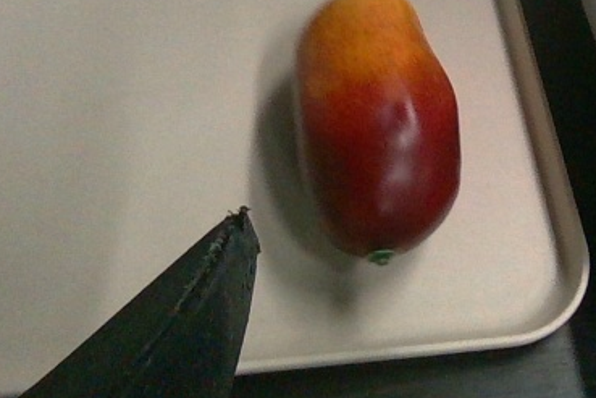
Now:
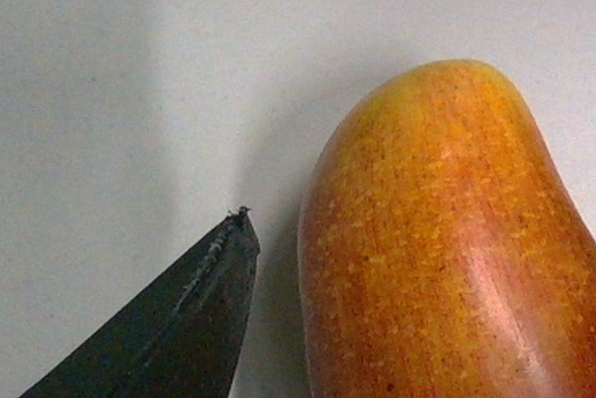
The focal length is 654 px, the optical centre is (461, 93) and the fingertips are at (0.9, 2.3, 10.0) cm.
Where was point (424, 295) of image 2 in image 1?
[355, 76]
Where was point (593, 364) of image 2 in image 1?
[430, 106]
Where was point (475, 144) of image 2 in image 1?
[387, 17]
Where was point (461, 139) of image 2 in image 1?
[380, 14]
